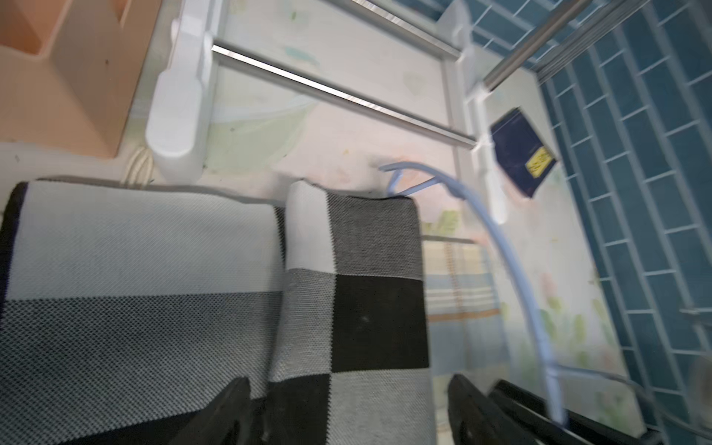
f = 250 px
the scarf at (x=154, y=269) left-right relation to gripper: left
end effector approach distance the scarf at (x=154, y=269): 8.8 centimeters
